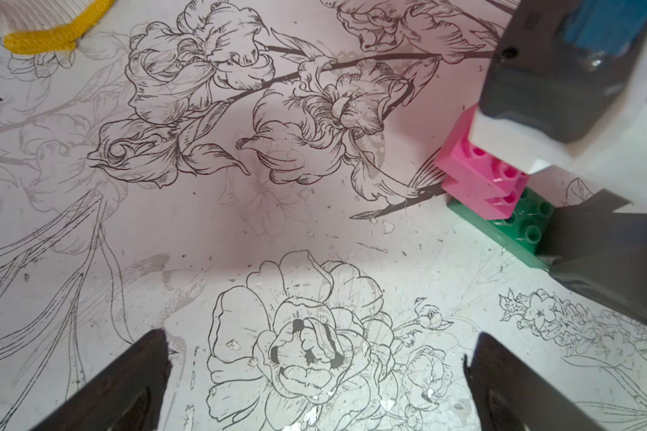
| EE-frame vertical error the yellow cuff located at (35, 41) | up 2.9 inches |
| fingertip-to-yellow cuff lateral offset | left 6.1 inches |
| distance from fingertips to the green brick located at (519, 231) | 5.5 inches |
| fingertip centering move for the pink brick located at (470, 165) | right 2.6 inches, up 1.2 inches |
| remaining fingertip advance to the yellow cuff | 4.7 inches |
| the pink brick located at (470, 165) forward offset from the jaw tips along the gripper's axis | 2.5 inches |
